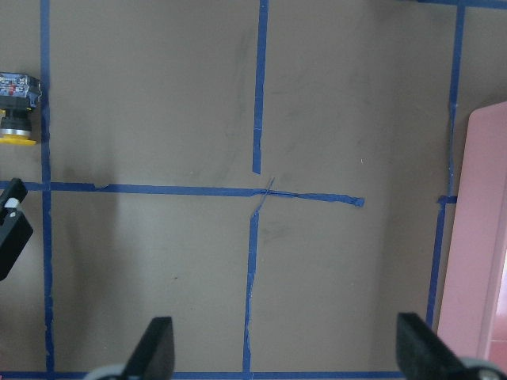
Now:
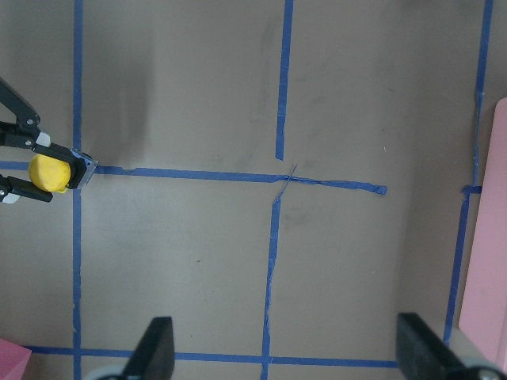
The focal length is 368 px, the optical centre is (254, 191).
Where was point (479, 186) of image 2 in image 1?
[455, 196]
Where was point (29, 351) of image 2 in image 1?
[1, 376]
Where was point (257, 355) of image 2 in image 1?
[238, 371]
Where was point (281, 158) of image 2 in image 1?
[258, 172]
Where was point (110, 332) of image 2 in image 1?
[85, 354]
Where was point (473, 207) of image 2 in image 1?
[449, 217]
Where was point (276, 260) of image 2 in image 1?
[255, 275]
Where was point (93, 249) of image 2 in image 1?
[64, 269]
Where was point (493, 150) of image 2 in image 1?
[467, 160]
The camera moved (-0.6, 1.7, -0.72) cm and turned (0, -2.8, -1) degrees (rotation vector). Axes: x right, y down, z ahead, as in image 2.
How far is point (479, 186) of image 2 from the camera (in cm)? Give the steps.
In image 1: (455, 196)
Lens distortion: small
With the camera's turn undone = (455, 196) rotated by (0, 2.8, 1) degrees = (479, 200)
Shift in y = 200 - 186 = 14 px
Pixels from centre = 200 - 191 = 9 px
Depth = (focal length * move down - pixels from centre * move ahead) / shift = (368 * 1.7 - 9 * (-0.72)) / 14 = (625.6 - (-6.48)) / 14 = 632.08 / 14 = 45.1 cm
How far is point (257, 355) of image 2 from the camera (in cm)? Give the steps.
In image 1: (238, 371)
Lens distortion: small
With the camera's turn undone = (238, 371) rotated by (0, 2.8, 1) degrees = (253, 371)
Shift in y = 371 - 355 = 16 px
Pixels from centre = 371 - 191 = 180 px
Depth = (focal length * move down - pixels from centre * move ahead) / shift = (368 * 1.7 - 180 * (-0.72)) / 16 = (625.6 - (-129.6)) / 16 = 755.2 / 16 = 47.2 cm
